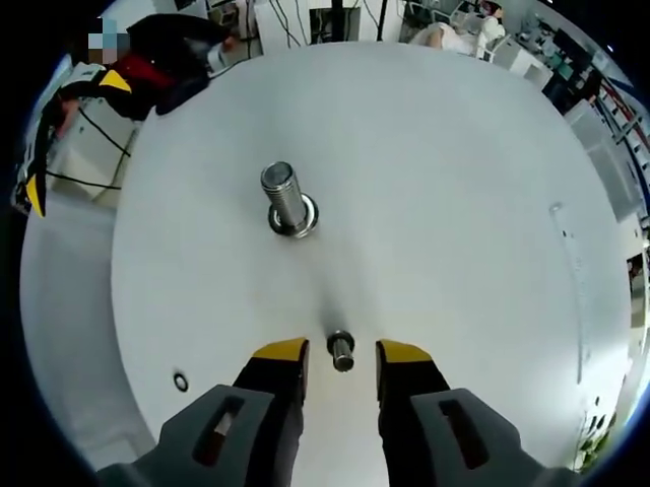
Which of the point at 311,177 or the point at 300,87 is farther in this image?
the point at 300,87

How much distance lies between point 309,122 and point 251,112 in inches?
3.20

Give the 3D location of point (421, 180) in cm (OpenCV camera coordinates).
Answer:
(8.3, -6.3, 18.2)

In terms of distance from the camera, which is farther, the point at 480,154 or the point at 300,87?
the point at 300,87

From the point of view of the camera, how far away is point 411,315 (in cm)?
14.9

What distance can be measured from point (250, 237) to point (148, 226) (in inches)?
5.35

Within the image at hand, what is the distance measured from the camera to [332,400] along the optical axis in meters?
0.131

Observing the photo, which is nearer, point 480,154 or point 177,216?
point 177,216

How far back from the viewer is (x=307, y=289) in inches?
6.11

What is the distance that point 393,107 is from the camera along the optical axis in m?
0.213

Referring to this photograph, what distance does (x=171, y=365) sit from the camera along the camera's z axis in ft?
0.437

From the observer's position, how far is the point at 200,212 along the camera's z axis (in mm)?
174

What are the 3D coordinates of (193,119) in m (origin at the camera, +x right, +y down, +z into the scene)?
(-0.198, -0.183, 0.219)

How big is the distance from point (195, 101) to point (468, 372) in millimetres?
488

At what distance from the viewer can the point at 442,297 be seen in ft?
0.498

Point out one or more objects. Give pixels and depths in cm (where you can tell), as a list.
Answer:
- large upright bolt [286, 199]: 11.5 cm
- small upright bolt [340, 350]

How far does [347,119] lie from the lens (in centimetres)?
20.4

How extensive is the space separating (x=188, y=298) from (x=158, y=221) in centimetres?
9.6
